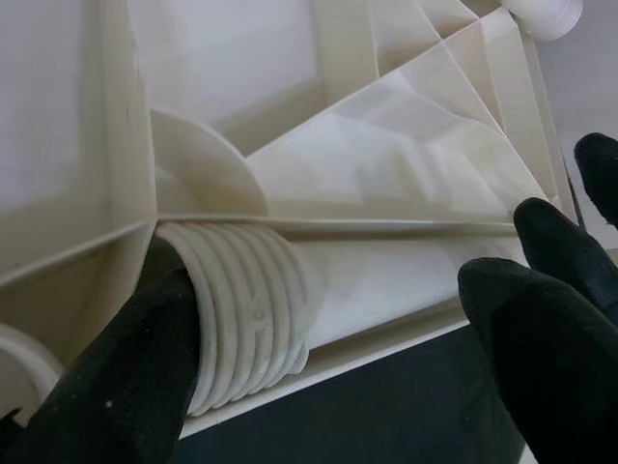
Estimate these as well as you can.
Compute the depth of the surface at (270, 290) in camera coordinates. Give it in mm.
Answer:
Approximately 82 mm.
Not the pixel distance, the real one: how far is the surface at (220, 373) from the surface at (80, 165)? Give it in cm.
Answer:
Approximately 6.9 cm.
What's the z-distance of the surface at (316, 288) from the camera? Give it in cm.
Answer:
Approximately 9.0 cm.
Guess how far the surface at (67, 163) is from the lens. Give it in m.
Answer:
Approximately 0.103 m.
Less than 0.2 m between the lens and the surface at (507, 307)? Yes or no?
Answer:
Yes.
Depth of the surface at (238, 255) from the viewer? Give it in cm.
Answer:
Approximately 8.3 cm.
